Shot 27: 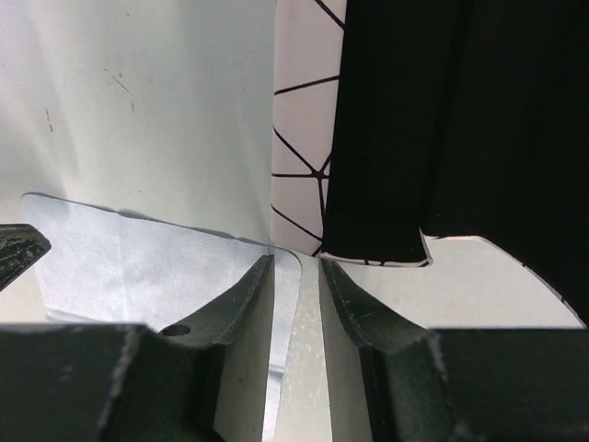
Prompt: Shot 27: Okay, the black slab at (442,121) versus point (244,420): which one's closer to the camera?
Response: Point (244,420) is in front.

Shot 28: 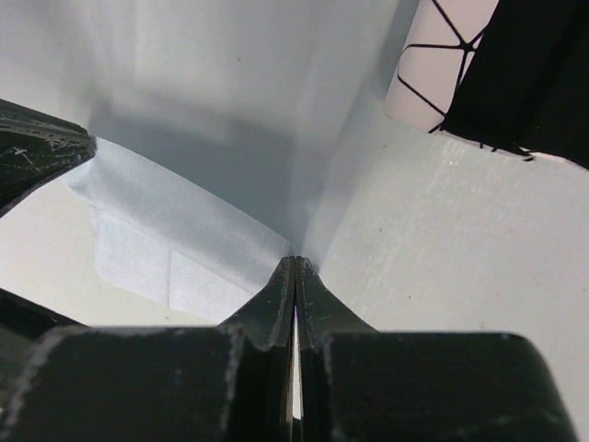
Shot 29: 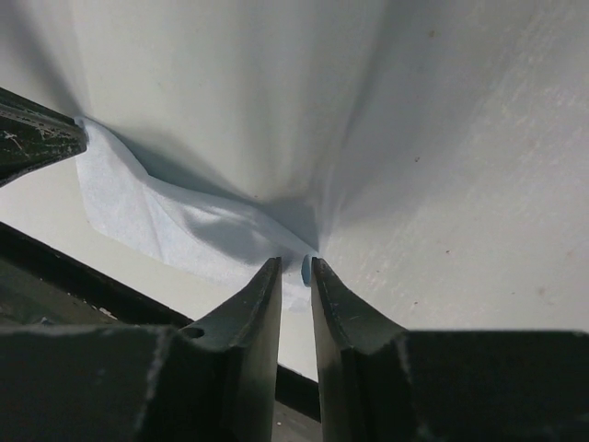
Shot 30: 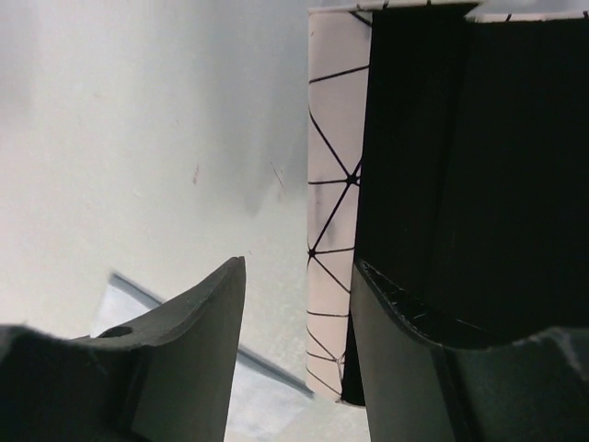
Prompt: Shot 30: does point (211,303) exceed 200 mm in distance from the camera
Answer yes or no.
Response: no

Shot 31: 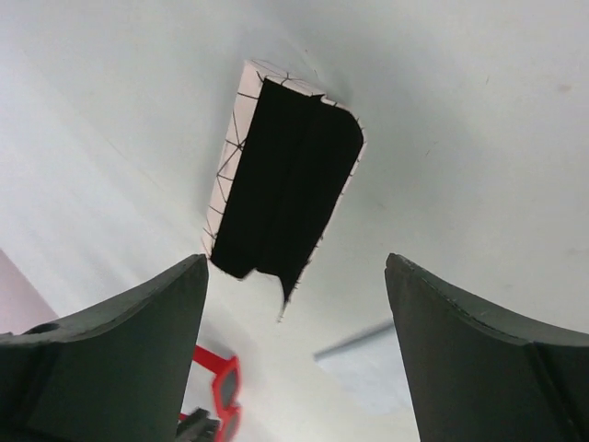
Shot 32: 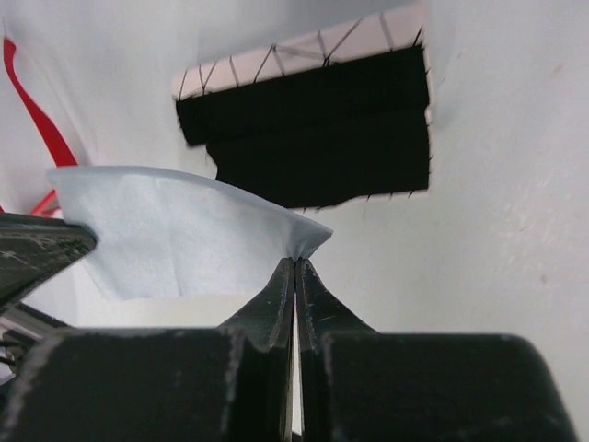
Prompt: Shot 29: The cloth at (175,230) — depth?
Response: 186 mm from the camera.

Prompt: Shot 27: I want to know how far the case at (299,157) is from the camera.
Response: The case at (299,157) sits about 102 mm away.

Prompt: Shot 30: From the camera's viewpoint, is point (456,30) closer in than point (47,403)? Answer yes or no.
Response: no

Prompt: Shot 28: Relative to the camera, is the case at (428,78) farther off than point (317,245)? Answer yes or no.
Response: no

